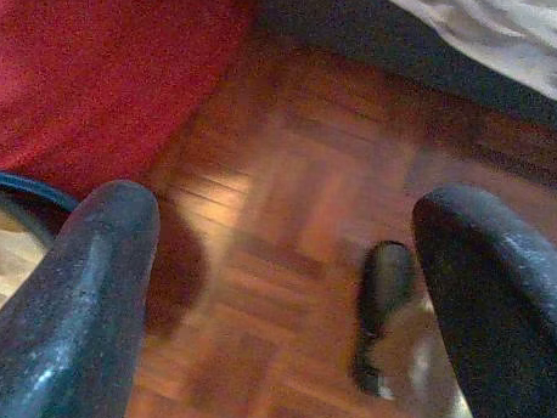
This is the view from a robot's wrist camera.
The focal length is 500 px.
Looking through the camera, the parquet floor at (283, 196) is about 66.3 cm away.
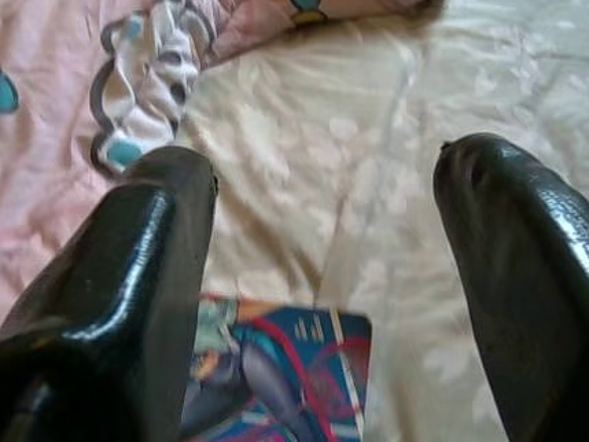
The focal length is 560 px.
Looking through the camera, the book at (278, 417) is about 32.4 cm away.
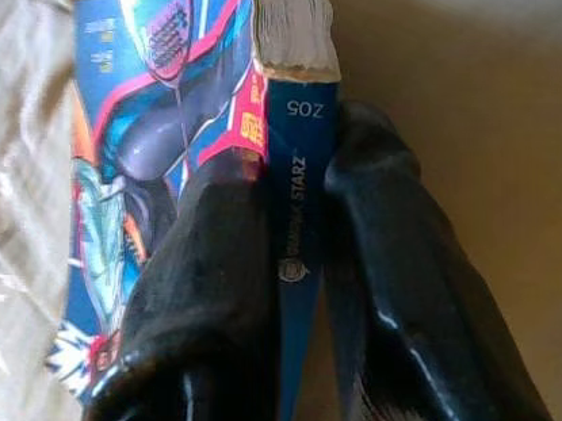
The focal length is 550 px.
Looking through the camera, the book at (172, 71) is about 16.1 cm away.
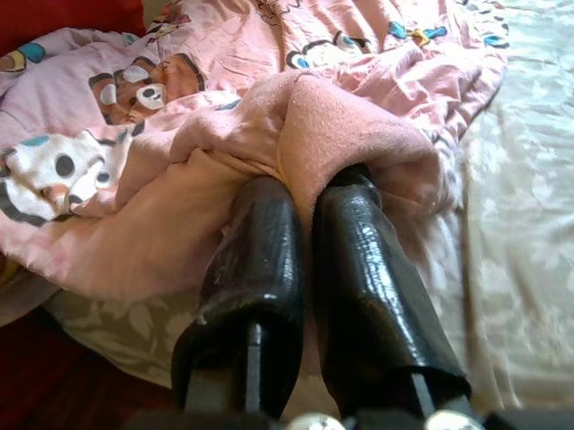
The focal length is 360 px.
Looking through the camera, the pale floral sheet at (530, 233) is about 42.0 cm away.
